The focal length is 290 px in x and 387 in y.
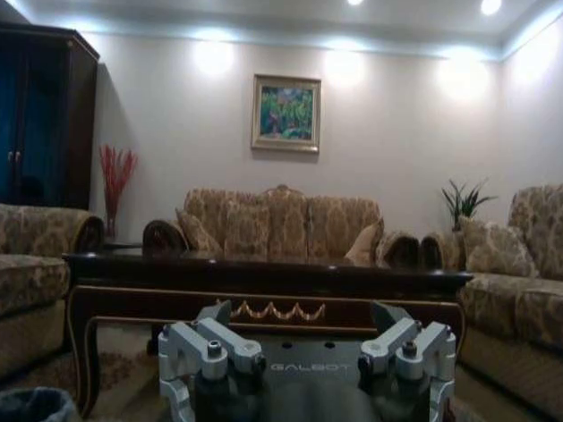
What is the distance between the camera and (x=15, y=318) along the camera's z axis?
4.615ft

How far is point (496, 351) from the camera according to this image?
150.1cm

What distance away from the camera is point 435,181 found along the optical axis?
332.3cm

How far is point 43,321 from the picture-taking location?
1570 millimetres

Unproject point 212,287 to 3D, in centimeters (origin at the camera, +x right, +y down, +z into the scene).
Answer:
(-28.9, 24.0, 120.6)

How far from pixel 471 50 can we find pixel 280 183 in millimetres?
2627

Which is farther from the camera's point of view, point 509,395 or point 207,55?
point 207,55

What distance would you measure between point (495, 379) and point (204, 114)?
3.12m

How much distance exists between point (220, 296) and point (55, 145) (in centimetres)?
272.8

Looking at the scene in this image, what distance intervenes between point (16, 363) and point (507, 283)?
99.02 inches

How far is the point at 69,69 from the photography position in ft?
9.53

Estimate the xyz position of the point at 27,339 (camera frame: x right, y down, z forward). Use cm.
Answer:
(-130.4, 49.5, 148.3)

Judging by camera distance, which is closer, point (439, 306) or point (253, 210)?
point (439, 306)

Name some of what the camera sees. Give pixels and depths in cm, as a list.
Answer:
- potted plant [463,204]: 301.5 cm

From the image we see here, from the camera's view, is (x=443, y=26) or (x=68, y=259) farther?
(x=443, y=26)

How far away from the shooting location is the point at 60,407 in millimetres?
748

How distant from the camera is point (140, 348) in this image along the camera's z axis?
188.4 centimetres

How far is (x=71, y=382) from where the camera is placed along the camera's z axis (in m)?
1.46
